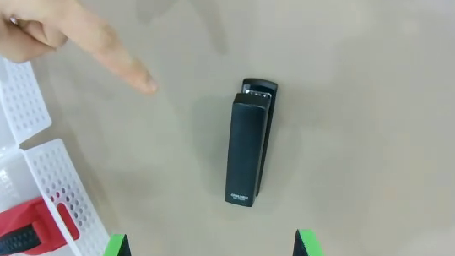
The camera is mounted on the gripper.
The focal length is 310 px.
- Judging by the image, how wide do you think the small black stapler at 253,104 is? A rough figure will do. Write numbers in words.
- Three centimetres.
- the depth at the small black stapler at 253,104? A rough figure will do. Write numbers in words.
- Twenty-three centimetres.
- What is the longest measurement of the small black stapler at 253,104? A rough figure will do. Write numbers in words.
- Twelve centimetres.
